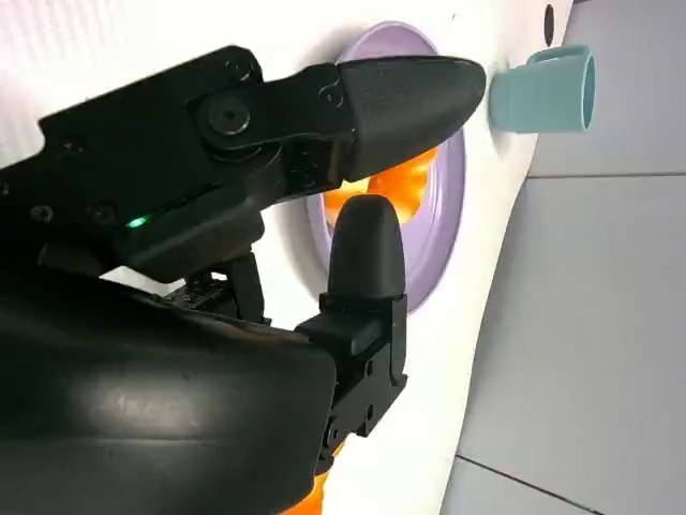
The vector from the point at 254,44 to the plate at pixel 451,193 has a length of seven inches.
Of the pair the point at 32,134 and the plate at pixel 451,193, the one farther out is the plate at pixel 451,193.
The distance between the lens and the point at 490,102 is fourteen inches.
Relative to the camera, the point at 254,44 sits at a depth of seven inches.
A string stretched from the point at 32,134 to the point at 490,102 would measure thirteen inches.
